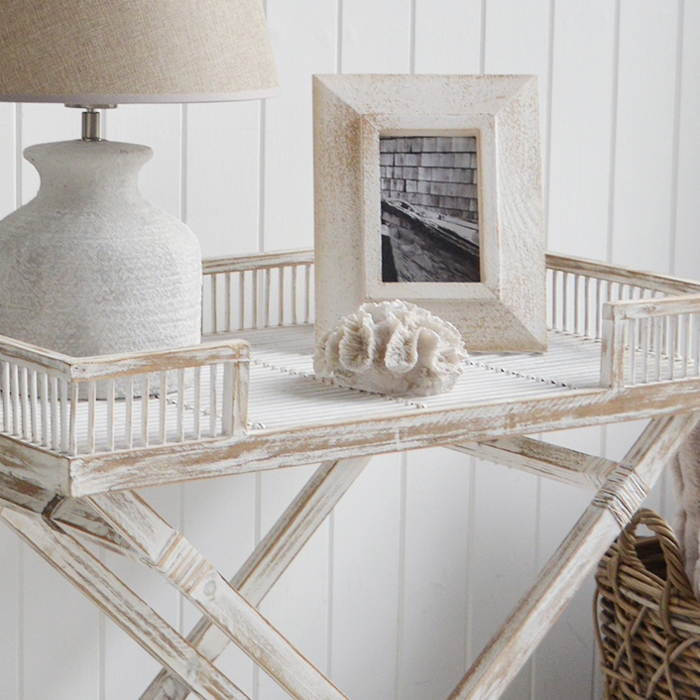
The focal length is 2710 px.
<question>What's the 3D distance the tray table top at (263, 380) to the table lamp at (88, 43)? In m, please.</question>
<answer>0.35 metres</answer>
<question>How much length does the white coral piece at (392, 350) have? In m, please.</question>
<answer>0.12 metres</answer>
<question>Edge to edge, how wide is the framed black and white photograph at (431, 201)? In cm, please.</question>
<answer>21 centimetres</answer>
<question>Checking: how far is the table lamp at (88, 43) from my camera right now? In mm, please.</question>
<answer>2002 millimetres</answer>
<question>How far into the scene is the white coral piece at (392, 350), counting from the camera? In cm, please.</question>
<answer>211 centimetres</answer>
